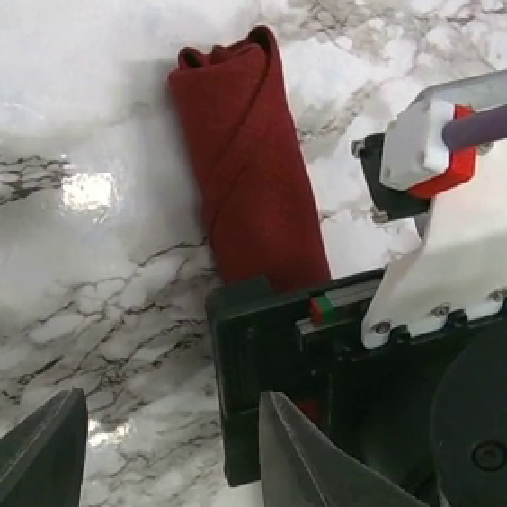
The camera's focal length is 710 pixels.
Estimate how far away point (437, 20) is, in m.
0.429
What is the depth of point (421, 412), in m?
0.215
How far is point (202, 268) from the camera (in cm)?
33.5
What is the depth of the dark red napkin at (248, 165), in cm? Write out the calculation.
Physical span ~ 4.6 cm
Edge pixels: (196, 178), (299, 153)
Span in the image = sqrt((299 - 196)**2 + (178 - 153)**2) = 106 px
Depth = focal length * physical span / span in the image = 710 * 4.6 / 106 = 30.8 cm
